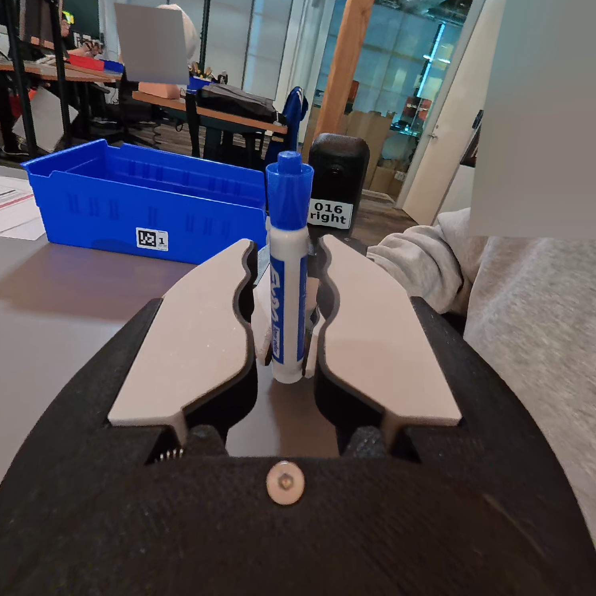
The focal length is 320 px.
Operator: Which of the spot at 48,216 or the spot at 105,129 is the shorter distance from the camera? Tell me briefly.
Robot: The spot at 48,216 is nearer.
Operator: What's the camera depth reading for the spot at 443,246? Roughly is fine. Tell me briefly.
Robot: About 39 centimeters.
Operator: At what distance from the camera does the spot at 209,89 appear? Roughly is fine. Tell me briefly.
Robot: The camera is 146 centimeters from the spot at 209,89.
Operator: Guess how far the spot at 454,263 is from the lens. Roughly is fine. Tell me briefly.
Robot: That's 39 centimeters.
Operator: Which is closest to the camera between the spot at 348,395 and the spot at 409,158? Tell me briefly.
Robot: the spot at 348,395
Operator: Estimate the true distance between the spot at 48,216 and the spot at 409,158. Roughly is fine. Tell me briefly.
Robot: Approximately 471 centimeters.
